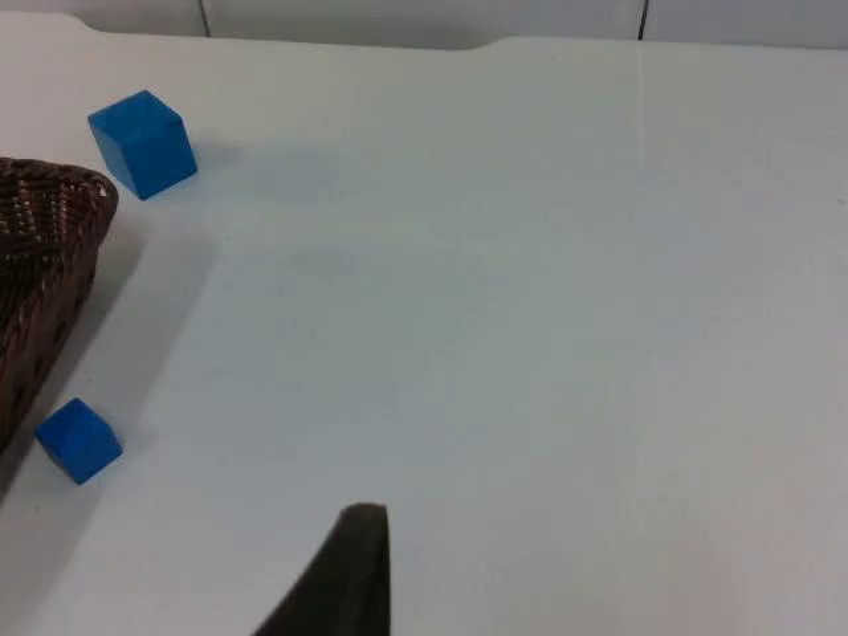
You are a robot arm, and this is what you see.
To move the small blue block at <81, 443> away from the middle of the image, do I slide it right or left? -> left
Could the robot's hand more easily wrap fully around the big blue block at <142, 139> than around the small blue block at <81, 443>? -> no
From a fixed spot the same distance from both, which of the small blue block at <81, 443> or the big blue block at <142, 139> would need more zoom to fill the frame? -> the small blue block
Would the big blue block at <142, 139> mostly fit inside a crop of the image's left half? -> yes
After spinning the image half a turn, is the basket at <57, 208> on the right-hand side? -> yes
